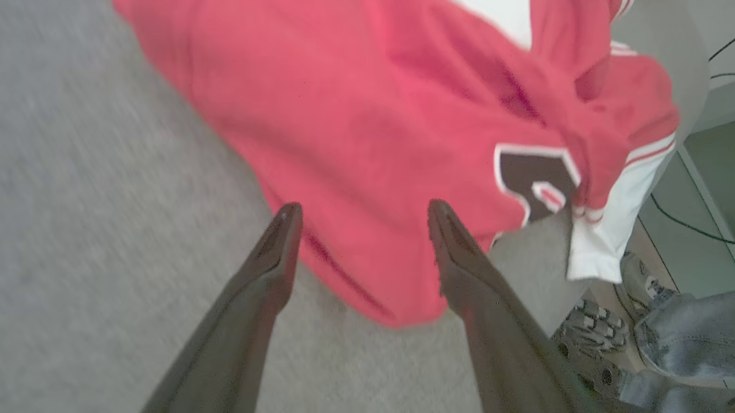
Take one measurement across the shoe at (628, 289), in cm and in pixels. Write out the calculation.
Actual size ≈ 9.0 cm
Edges: (618, 298), (649, 273)
Apparent size = √((649 − 618)² + (298 − 273)²) = 40 px
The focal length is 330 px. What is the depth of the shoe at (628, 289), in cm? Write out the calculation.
Distance from the camera = focal length × actual size / apparent size = 330 × 9.0 / 40 = 74.2 cm
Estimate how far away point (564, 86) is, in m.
0.153
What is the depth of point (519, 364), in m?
0.059
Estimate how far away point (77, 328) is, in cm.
10.6
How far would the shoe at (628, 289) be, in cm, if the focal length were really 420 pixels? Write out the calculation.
Distance from the camera = focal length × actual size / apparent size = 420 × 9.0 / 40 = 94.5 cm
